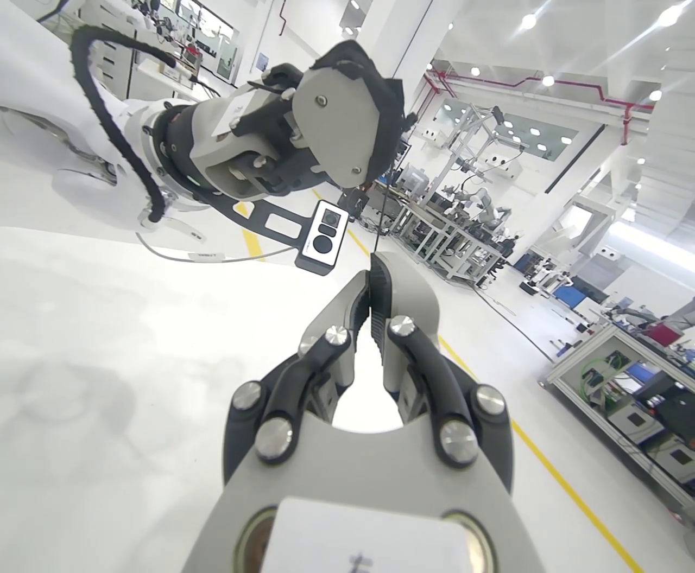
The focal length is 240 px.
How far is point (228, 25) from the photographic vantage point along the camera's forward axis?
516.4cm

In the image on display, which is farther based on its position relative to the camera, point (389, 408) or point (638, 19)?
point (638, 19)

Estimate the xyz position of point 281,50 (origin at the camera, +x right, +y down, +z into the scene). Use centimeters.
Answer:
(-202.2, -507.5, 563.5)

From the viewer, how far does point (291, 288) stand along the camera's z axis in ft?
1.924

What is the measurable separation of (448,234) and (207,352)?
3976mm

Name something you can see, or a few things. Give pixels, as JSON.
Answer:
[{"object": "thin black zip tie", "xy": [377, 235]}]

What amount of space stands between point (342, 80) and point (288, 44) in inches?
305.15

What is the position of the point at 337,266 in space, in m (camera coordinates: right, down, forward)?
(-0.299, -0.014, 2.399)

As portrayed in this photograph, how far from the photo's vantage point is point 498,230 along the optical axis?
3.973m

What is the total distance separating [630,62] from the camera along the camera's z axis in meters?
3.779

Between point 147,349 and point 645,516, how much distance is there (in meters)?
3.130

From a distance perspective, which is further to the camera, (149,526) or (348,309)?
(149,526)

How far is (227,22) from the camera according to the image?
5141 millimetres

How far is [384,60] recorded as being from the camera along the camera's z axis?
430.5cm

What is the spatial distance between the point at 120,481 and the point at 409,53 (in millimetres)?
5884

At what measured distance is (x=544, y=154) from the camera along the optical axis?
19.925 ft

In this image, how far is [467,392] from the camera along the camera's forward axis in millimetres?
69
